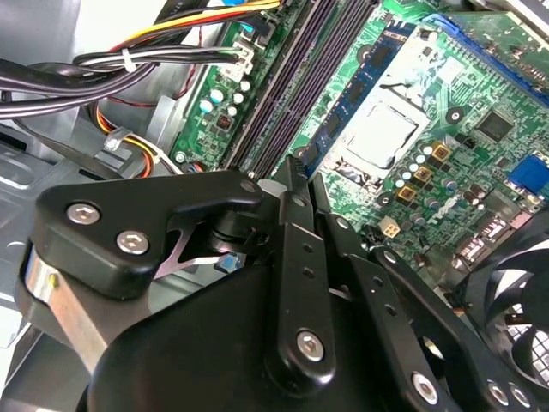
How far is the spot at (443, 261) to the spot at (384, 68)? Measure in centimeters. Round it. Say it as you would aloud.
seventeen centimetres
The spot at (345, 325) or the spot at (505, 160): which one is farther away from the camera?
the spot at (505, 160)
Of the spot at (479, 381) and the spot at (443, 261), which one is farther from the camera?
the spot at (443, 261)
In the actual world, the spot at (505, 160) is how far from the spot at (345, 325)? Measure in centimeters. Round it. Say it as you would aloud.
twenty-three centimetres
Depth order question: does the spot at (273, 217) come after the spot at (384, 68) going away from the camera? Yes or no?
no
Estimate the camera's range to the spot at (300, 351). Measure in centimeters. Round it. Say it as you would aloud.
six centimetres
